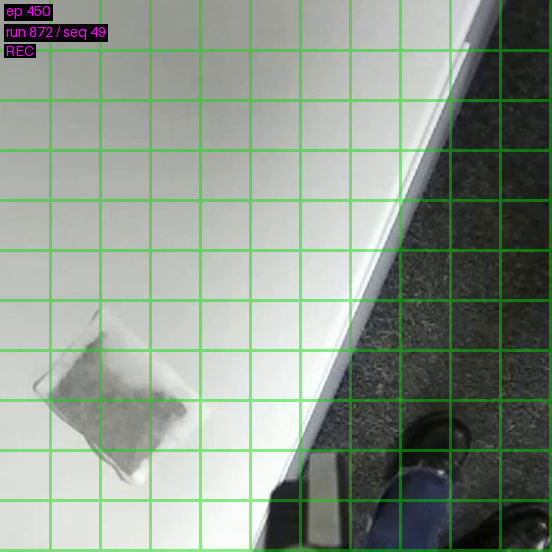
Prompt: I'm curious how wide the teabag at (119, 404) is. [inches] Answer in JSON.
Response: {"result_in": 3.0}

